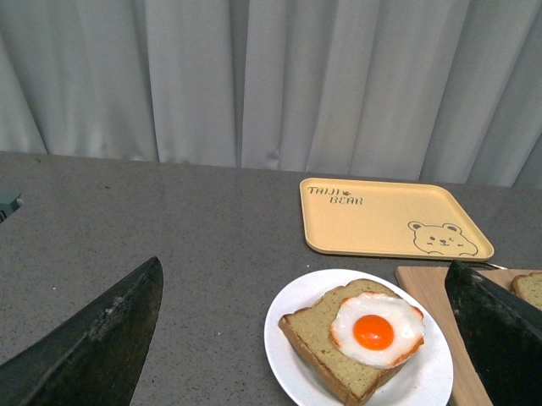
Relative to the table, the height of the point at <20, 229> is 0.0 centimetres.
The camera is 34.4 centimetres above the table.
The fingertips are 27.1 centimetres off the table.
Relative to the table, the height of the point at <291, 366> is 2.5 centimetres.
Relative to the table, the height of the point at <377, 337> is 5.6 centimetres.
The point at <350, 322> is 5.8 centimetres above the table.
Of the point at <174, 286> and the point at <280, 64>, the point at <280, 64> is higher.
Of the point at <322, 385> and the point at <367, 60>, the point at <322, 385> is lower.
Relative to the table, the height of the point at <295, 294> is 3.2 centimetres.
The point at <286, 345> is 2.6 centimetres above the table.
